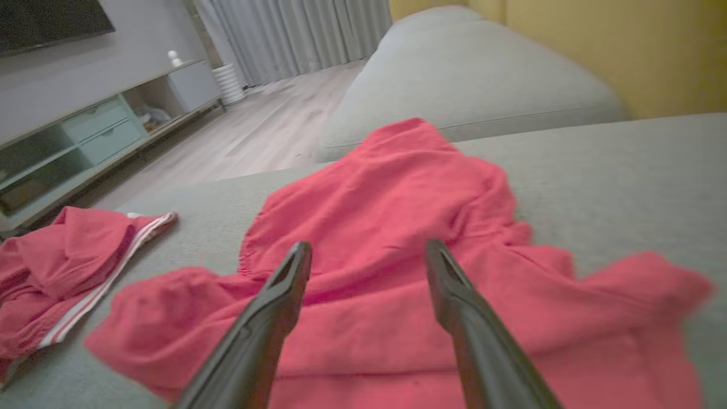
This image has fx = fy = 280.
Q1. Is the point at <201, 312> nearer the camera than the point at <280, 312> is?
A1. No.

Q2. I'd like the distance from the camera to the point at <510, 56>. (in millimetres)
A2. I'd say 605 mm.

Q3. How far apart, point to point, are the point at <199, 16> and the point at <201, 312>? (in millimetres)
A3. I'd say 3588 mm.

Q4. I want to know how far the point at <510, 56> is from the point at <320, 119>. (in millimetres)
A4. approx 1384 mm

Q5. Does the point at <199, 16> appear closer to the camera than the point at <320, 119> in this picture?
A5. No.

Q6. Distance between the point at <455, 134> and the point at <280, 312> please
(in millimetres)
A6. 462 mm

